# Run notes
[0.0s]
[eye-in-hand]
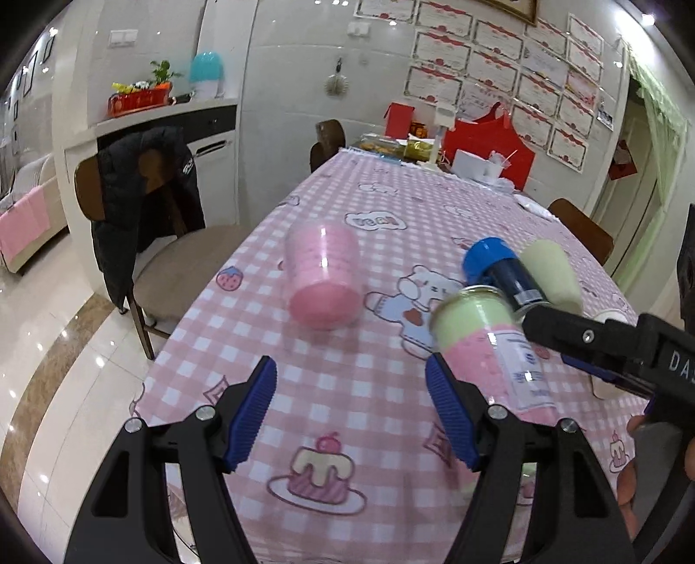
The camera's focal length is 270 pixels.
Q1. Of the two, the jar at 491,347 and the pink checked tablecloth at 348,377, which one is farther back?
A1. The pink checked tablecloth

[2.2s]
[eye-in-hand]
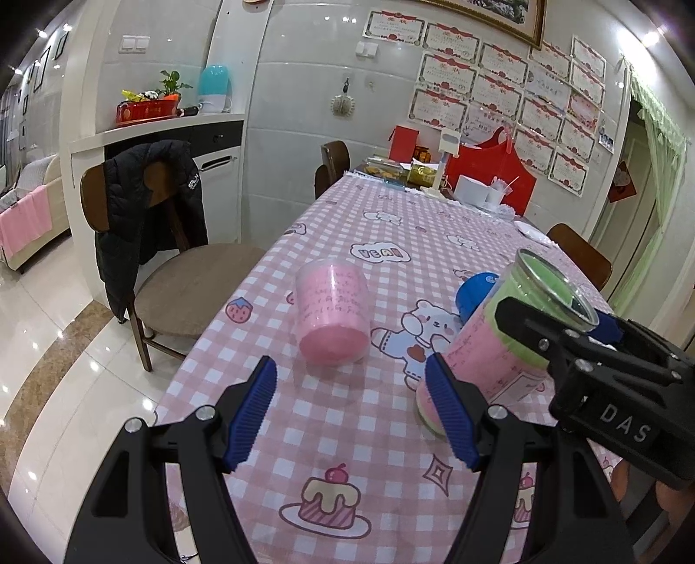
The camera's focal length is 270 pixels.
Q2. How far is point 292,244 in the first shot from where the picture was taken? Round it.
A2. 21 cm

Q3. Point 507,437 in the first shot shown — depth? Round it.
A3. 6 cm

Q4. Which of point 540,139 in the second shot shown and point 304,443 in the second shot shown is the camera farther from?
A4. Point 540,139 in the second shot shown

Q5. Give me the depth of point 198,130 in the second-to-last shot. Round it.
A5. 90 cm

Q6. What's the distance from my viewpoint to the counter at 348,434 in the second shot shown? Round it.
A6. 17 cm

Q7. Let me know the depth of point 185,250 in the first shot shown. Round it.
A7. 76 cm

